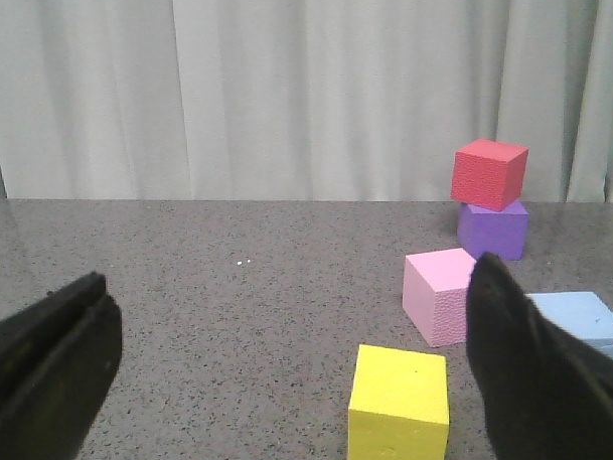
Camera-to-point at (347, 206) range? A rough figure will do. Answer: Somewhere near 718 millimetres.
Measure the straight-line distance from the point at (459, 156) to the point at (594, 11). A rough figure will do. Answer: 271 millimetres
distance from the point at (297, 237) to the point at (148, 365)? A rough figure will do. Answer: roughly 260 millimetres
Depth estimate for the point at (297, 237), please. A rough figure will do. Answer: Estimated at 636 millimetres.
